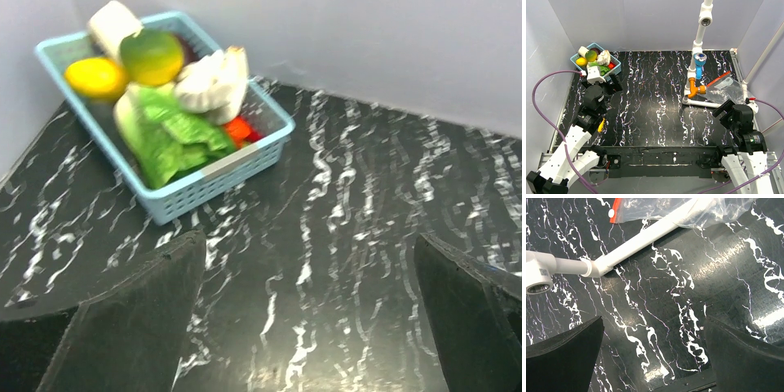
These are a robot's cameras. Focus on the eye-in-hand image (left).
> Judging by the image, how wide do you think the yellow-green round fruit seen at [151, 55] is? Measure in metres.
About 0.080 metres.
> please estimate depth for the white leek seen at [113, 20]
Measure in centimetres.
About 46.2 centimetres.
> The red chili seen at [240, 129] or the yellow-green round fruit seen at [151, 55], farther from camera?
The red chili.
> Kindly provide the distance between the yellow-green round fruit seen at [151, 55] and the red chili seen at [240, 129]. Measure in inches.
About 5.6 inches.
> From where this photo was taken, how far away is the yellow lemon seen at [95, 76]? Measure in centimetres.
About 46.6 centimetres.
